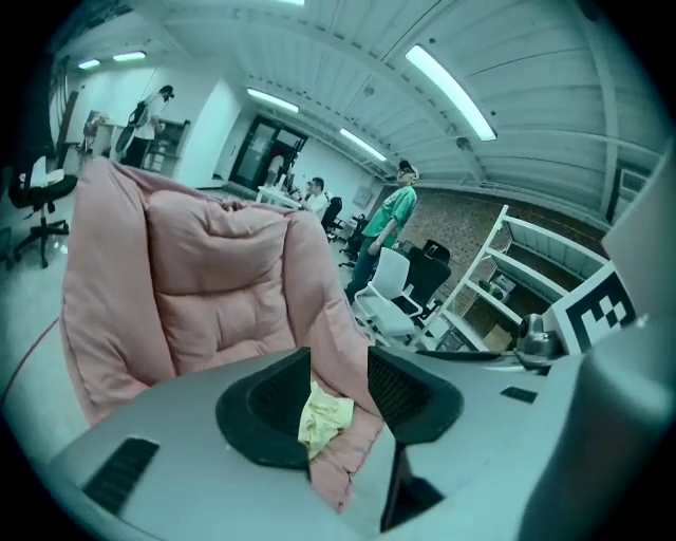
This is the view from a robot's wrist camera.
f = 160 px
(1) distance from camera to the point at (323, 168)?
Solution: 436.7 cm.
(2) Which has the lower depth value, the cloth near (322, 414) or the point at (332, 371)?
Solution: The cloth near (322, 414).
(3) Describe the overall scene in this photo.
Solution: This is a wide, fisheye view of an indoor workspace with a pink padded chair close to the camera and a crumpled pale yellow cloth between the gripper's fingers or on the chair. Several people are in the background, along with office chairs, desks and a metal shelving unit. Long ceiling lights run overhead and a brick wall is visible at the back.
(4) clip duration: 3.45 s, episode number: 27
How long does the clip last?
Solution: The clip lasts 3.45 seconds.
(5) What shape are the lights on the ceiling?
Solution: Long, thin rectangles
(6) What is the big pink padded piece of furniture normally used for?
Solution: Sitting and relaxing
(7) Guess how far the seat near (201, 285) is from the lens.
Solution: 27.1 cm.
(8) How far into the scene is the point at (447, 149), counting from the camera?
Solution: 207.9 cm.
